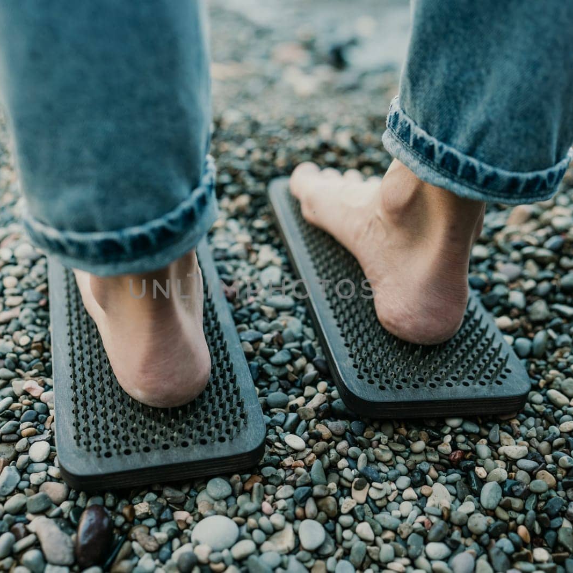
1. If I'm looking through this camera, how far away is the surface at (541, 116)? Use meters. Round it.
0.54 metres
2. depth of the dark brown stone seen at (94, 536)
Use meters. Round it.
0.60 metres
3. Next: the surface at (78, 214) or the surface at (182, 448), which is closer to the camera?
the surface at (78, 214)
